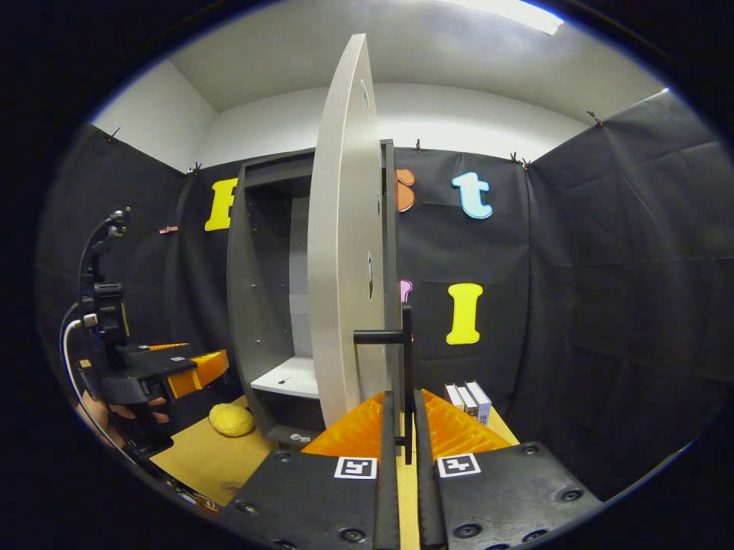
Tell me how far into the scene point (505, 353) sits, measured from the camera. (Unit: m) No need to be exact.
1.00 meters
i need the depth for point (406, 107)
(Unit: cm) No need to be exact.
113 centimeters
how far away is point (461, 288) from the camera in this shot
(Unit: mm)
1032 millimeters
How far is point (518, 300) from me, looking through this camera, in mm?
1014 millimeters
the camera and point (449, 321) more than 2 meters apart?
No
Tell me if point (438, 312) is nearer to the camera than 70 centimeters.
No
